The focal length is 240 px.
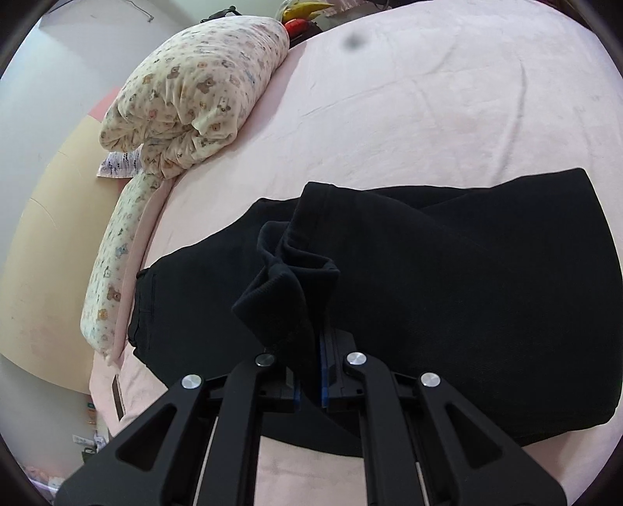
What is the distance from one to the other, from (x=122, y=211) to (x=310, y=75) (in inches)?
27.47

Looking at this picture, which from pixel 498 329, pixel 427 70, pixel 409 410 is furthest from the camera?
pixel 427 70

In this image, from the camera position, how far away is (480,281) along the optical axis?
0.438 ft

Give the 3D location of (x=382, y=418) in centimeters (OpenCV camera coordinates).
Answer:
(1.9, 4.3, 5.0)

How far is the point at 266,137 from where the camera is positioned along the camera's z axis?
0.431 m

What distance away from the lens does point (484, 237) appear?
0.145 metres

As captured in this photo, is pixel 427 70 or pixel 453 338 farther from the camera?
pixel 427 70

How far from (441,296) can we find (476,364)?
54mm

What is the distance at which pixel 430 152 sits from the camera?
21.7cm

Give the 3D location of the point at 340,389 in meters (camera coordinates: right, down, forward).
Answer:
(0.010, 0.043, 0.068)

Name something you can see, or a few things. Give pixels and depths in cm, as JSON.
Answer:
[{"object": "black pants", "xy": [467, 296], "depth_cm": 13.5}]

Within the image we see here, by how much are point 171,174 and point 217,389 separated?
0.750 m

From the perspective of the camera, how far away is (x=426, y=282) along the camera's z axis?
15.0cm

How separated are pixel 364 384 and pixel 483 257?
135mm

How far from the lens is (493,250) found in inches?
5.39

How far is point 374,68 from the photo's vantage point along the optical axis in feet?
1.123

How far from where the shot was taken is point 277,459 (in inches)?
6.52

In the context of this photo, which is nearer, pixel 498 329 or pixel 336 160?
pixel 498 329
